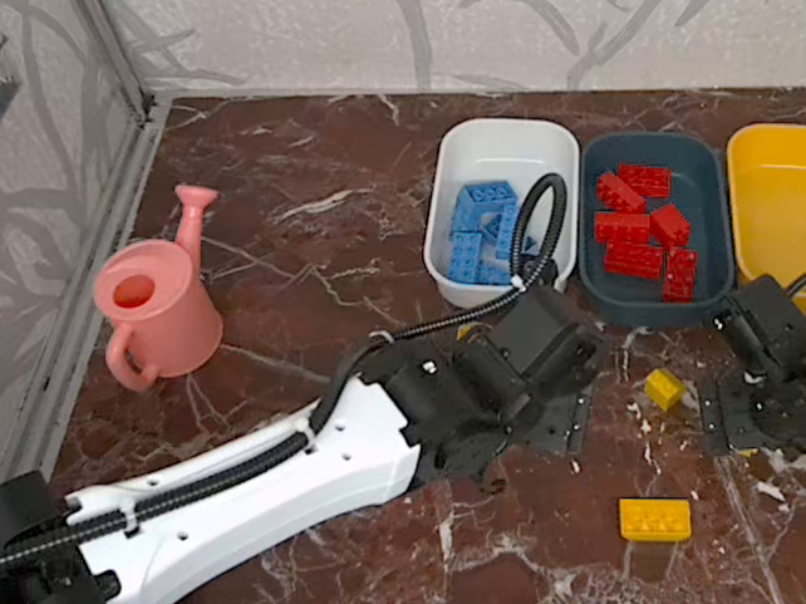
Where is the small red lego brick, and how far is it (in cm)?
(669, 225), 106.1 cm
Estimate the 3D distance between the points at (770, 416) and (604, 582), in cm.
22.9
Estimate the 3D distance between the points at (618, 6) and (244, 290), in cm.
56.8
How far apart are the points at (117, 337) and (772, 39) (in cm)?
85.0
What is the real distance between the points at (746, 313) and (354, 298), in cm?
48.0
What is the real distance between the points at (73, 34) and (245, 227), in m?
0.32
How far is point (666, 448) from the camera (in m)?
0.92
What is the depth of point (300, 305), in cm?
103.5
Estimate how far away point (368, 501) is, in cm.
53.5
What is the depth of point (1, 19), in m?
0.98
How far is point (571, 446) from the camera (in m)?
0.72
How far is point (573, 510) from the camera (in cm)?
88.4
